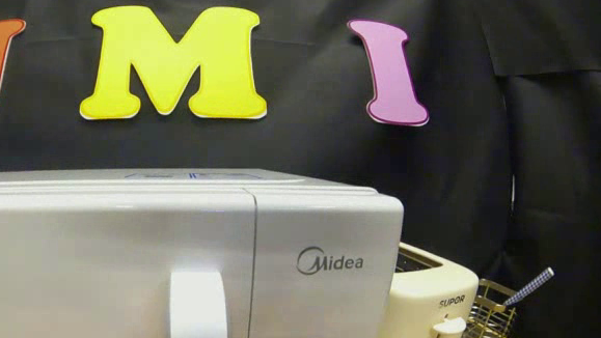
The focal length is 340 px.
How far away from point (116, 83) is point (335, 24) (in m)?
0.46

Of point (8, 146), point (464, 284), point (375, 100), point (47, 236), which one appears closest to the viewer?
point (47, 236)

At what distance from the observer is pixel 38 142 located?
44.3 centimetres

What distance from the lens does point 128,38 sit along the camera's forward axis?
51.5cm

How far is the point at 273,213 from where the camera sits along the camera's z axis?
0.12 meters

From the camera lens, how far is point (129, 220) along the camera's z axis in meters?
0.11

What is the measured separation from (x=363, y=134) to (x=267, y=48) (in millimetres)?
258

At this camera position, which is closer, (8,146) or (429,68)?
(8,146)

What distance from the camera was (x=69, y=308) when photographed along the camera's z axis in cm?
9.5

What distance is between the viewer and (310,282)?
13.2cm

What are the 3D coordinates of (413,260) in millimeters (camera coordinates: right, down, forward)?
(122, 100, 320)

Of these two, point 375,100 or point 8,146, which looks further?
point 375,100

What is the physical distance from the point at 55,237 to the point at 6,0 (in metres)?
0.75

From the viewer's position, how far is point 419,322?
0.738 ft

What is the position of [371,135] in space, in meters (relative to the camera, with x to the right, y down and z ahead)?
(0.141, -0.077, 0.645)

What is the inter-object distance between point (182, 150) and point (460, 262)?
26.23 inches

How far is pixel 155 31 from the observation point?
53.4 cm

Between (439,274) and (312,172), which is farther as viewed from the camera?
(312,172)

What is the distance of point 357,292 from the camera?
0.463 feet

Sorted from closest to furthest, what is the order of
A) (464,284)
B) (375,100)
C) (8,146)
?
(464,284)
(8,146)
(375,100)

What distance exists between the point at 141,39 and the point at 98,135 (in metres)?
0.22

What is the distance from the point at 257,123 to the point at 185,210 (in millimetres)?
478

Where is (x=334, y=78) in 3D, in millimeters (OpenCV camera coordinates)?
(76, -202, 634)
